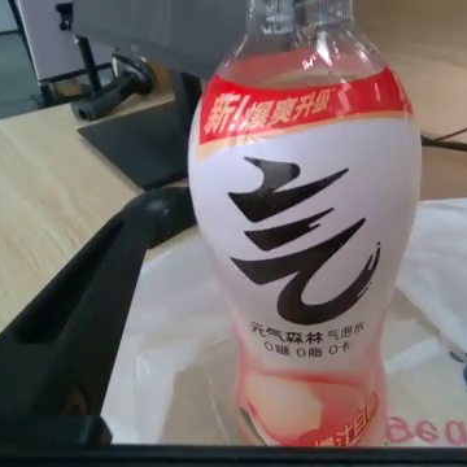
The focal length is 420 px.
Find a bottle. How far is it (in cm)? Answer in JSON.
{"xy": [305, 149], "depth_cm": 8.2}
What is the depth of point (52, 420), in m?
0.06
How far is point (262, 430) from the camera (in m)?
0.15
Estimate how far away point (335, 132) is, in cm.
8.1
